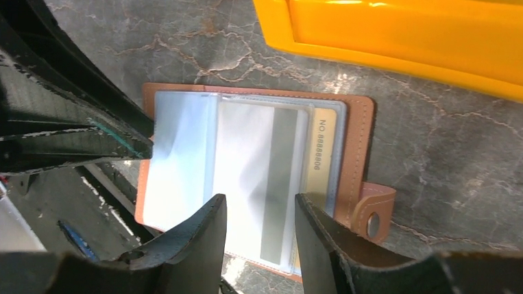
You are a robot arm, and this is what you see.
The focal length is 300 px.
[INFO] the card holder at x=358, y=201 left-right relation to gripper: Right
